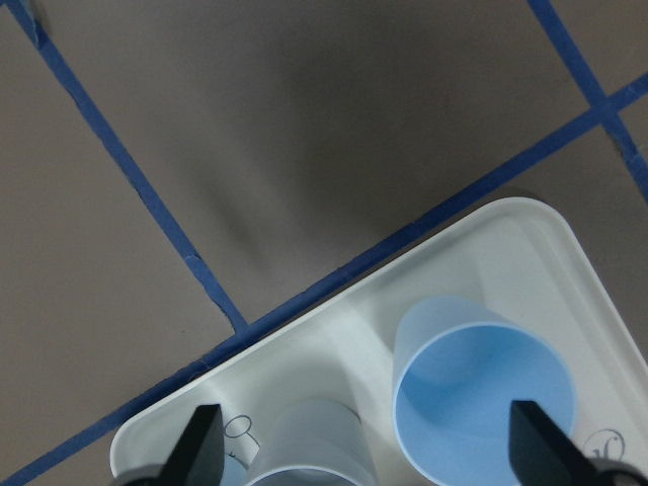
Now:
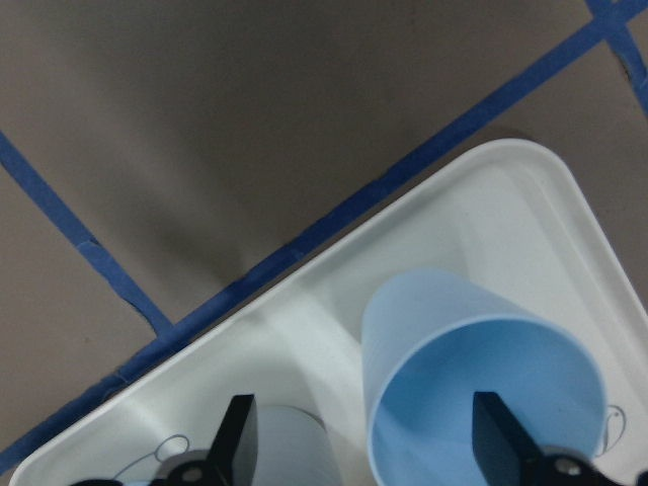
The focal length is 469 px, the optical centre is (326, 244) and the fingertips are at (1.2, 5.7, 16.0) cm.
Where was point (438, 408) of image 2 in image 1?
[452, 406]
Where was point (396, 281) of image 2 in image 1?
[424, 304]
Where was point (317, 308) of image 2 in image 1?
[360, 321]
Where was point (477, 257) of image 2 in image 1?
[492, 289]
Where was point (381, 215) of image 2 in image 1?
[415, 249]
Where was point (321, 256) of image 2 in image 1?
[366, 279]
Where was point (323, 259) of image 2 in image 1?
[368, 281]
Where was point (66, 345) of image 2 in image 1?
[167, 334]
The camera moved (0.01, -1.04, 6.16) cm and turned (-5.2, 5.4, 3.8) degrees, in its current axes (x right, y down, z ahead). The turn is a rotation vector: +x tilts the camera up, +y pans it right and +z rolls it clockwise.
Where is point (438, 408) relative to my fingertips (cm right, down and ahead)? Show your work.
Match in image 1: (452, 406)
Lens distortion: small
Without the rotation = (452, 406) rotated by (5.2, -5.4, -3.8) degrees = (412, 350)
Shift in y = 350 - 408 = -58 px
Pixels from centre = 350 - 244 = 106 px
Depth = (focal length * move down - pixels from centre * move ahead) / shift = (469 * (-1.04) - 106 * 6.16) / (-58) = (-487.76 - 652.96) / (-58) = -1140.72 / (-58) = 19.7 cm
Right of the camera = (x - centre x) * depth / focal length = (438 - 326) * 19.7 / 469 = 4.7 cm
Down from the camera = (y - centre y) * depth / focal length = (408 - 244) * 19.7 / 469 = 6.9 cm
From the fingertips = (right, down, depth) - fingertips = (4.7, 6.9, 19.7) - (1.2, 5.7, 16.0) = (3.5, 1.2, 3.7) cm
Between the fingers? no
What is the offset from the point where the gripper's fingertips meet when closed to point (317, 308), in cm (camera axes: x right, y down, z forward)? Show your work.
Match in image 1: (360, 321)
Lens distortion: small
Without the rotation = (360, 321) rotated by (5.2, -5.4, -3.8) degrees = (319, 277)
Shift in y = 277 - 308 = -31 px
Pixels from centre = 277 - 244 = 33 px
Depth = (focal length * move down - pixels from centre * move ahead) / shift = (469 * (-1.04) - 33 * 6.16) / (-31) = (-487.76 - 203.28) / (-31) = -691.04 / (-31) = 22.3 cm
Right of the camera = (x - centre x) * depth / focal length = (317 - 326) * 22.3 / 469 = -0.4 cm
Down from the camera = (y - centre y) * depth / focal length = (308 - 244) * 22.3 / 469 = 3.0 cm
From the fingertips = (right, down, depth) - fingertips = (-0.4, 3.0, 22.3) - (1.2, 5.7, 16.0) = (-1.6, -2.7, 6.3) cm
Between the fingers? no
